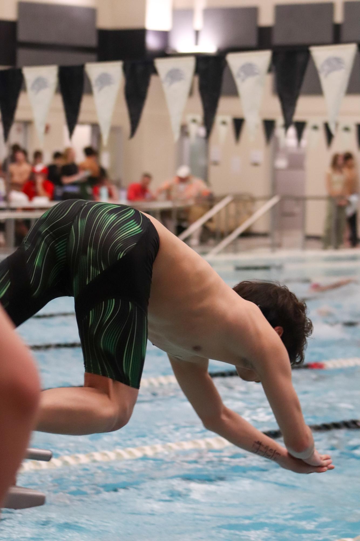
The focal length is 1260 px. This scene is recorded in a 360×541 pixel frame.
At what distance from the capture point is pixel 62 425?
2635 millimetres

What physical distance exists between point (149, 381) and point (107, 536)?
359 cm

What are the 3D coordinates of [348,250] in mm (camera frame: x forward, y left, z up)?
(18907, -2532, 300)

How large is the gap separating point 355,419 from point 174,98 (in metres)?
5.29

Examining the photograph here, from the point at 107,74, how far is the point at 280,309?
823 centimetres

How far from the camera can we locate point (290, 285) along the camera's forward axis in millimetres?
13900

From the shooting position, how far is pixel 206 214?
17.6 meters

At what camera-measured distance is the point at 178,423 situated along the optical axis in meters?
6.03

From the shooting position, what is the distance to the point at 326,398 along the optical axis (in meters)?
6.97

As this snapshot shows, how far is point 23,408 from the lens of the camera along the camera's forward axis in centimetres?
110

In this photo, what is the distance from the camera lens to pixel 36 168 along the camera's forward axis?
1671 centimetres

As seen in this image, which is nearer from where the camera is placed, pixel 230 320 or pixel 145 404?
pixel 230 320

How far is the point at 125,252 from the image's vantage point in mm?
2948

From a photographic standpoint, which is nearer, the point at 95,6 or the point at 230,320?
the point at 230,320

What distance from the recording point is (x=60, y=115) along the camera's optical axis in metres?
23.8

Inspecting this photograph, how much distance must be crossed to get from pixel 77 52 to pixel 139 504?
19829 millimetres

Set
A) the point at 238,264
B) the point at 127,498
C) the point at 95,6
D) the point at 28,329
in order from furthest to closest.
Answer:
the point at 95,6 > the point at 238,264 > the point at 28,329 > the point at 127,498

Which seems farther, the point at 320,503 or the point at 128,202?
the point at 128,202

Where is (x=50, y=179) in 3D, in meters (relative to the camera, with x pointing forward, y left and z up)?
(17.18, 1.76, 1.24)

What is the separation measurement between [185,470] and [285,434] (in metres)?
1.51

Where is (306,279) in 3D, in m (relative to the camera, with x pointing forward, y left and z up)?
(14.55, -1.47, -0.11)

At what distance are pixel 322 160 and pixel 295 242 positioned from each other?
140 inches

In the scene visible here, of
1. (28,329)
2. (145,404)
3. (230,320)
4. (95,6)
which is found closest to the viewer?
(230,320)
